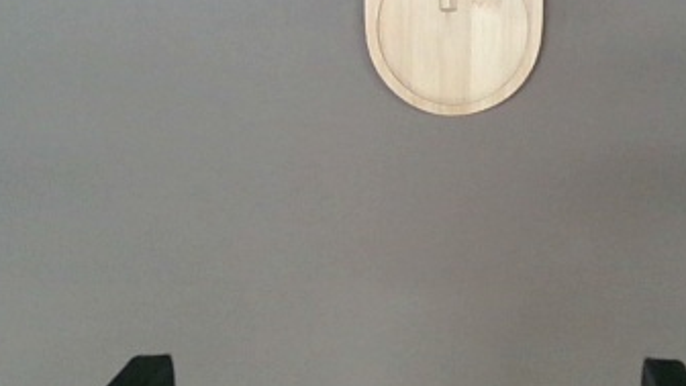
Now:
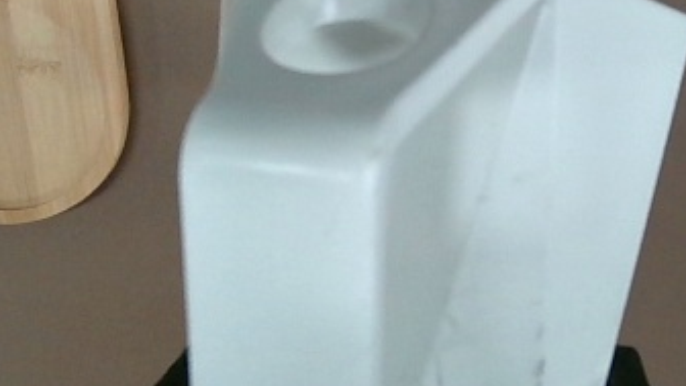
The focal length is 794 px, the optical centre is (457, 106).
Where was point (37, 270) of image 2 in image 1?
[455, 154]
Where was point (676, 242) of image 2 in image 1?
out of view
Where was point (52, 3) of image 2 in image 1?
out of view
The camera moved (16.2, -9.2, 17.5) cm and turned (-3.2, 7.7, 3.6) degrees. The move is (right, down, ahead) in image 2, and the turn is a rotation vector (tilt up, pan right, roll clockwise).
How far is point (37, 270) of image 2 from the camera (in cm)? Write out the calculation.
In image 1: (455, 154)
Lens distortion: small
With the camera's turn undone = (455, 154) rotated by (3.2, -7.7, -3.6) degrees = (349, 113)
Shift in x = 349 - 37 = 312 px
Pixels from centre = 349 - 457 = -108 px
Depth = (focal length * move right - pixels from centre * move ahead) / shift = (794 * 16.2 - (-108) * 17.5) / 312 = (12862.8 - (-1890)) / 312 = 14752.8 / 312 = 47.3 cm
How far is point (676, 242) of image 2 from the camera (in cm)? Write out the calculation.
In image 1: out of view, so can't triangulate
Depth ≈ 49.9 cm
